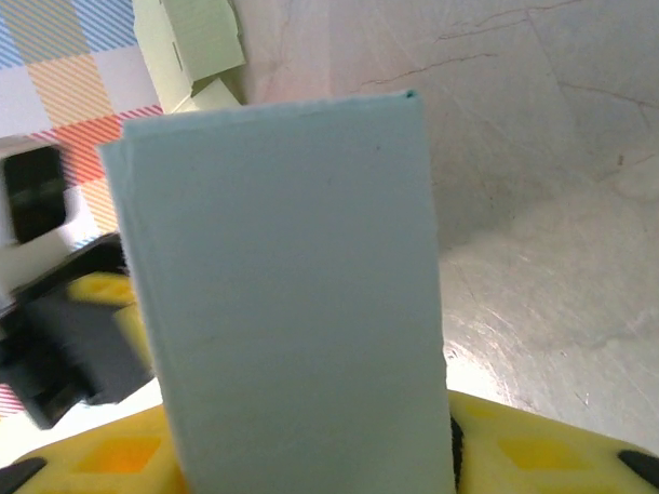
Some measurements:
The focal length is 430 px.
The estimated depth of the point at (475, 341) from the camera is 15.7 centimeters.
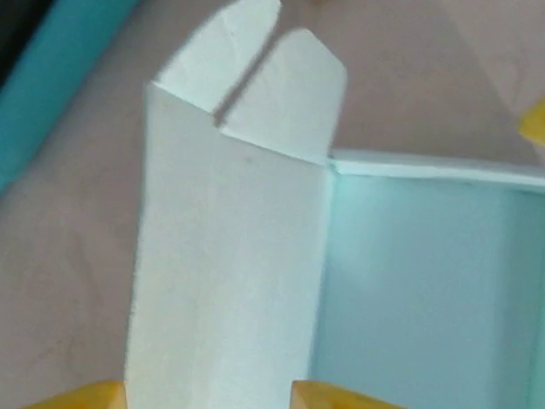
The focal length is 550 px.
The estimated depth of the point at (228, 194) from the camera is 14.6 centimeters.
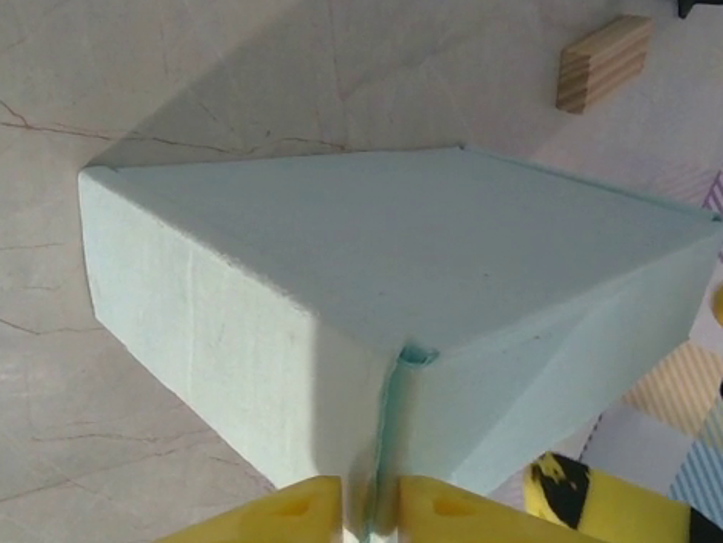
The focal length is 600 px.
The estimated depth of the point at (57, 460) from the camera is 16.6 centimeters.
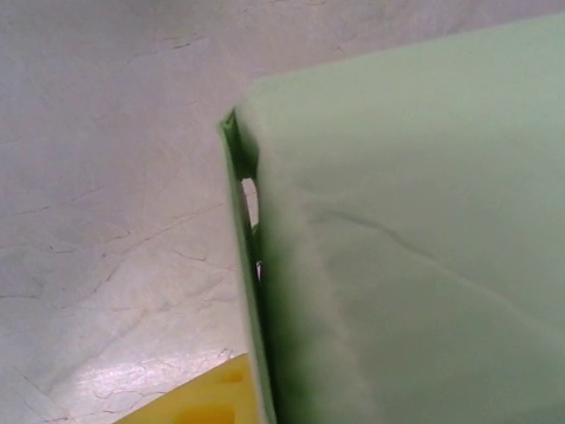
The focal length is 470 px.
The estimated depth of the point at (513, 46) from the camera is 8.5 centimeters.
